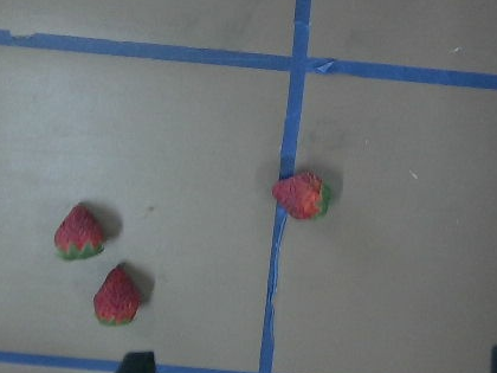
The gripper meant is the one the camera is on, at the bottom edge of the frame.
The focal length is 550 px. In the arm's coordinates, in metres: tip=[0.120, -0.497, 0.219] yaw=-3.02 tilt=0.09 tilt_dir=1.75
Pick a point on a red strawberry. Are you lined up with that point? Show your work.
Red strawberry: pixel (302, 194)
Spot straight below the gripper: (298, 190)
Gap right in the picture ≈ 0.003 m
Gap up in the picture ≈ -0.002 m
Picture right, in the arm's axes = (cos(yaw), sin(yaw)) = (cos(-3.02), sin(-3.02)) = (-0.993, -0.121)
Picture up, in the arm's axes = (-sin(yaw), cos(yaw)) = (0.121, -0.993)
Move = gap right × picture right + gap up × picture up = 0.003 × (-0.993, -0.121) + (-0.002) × (0.121, -0.993) = (-0.003, 0.002) m
New position = tip + move = (0.120, -0.497) + (-0.003, 0.002) = (0.117, -0.495) m
Length of the move = √((-0.003)² + 0.002²) = 0.004 m
Lined up (within 0.02 m)? 0.004 < 0.02, so yes
